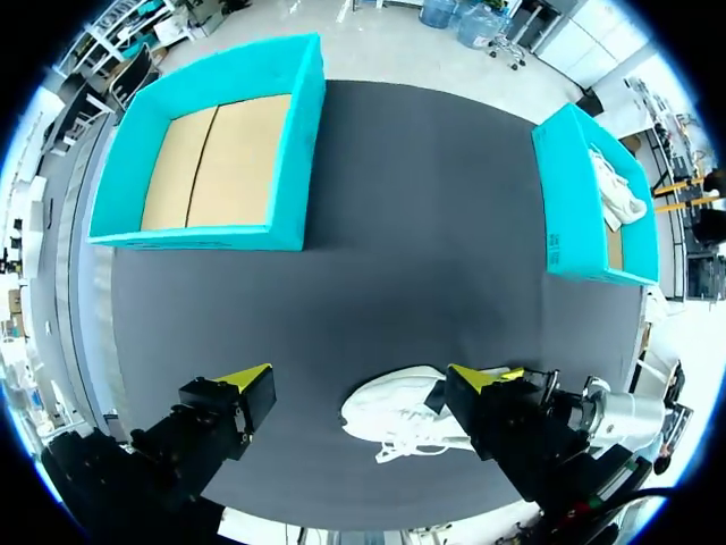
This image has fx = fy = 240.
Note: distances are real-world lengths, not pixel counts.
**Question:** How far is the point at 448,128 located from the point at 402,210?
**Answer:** Approximately 182 mm.

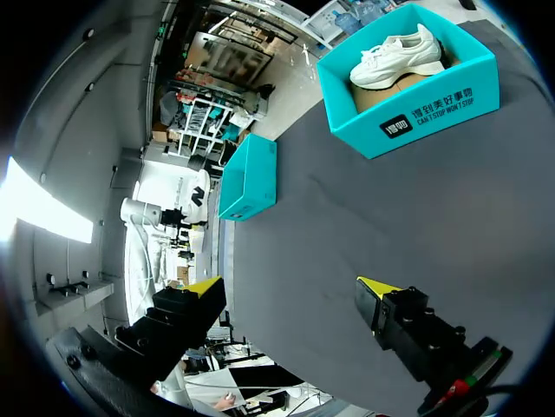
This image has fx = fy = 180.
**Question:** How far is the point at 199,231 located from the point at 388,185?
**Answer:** Approximately 2135 mm.

